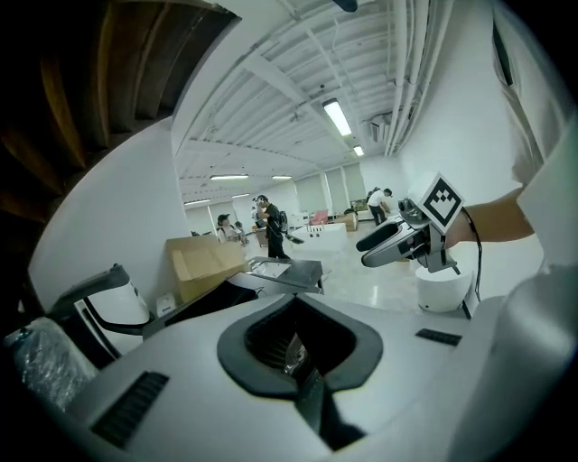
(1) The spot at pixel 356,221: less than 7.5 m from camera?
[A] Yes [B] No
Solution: [A] Yes
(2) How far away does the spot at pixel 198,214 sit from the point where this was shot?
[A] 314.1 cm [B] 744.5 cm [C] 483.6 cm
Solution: [C] 483.6 cm
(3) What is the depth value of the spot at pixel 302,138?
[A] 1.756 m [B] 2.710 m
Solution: [B] 2.710 m
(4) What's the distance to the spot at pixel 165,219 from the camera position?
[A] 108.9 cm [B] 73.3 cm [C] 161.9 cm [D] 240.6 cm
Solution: [A] 108.9 cm
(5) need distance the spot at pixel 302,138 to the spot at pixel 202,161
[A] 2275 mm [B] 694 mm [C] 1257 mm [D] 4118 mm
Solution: [A] 2275 mm
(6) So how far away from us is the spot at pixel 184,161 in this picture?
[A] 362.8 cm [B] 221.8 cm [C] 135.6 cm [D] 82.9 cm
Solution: [B] 221.8 cm
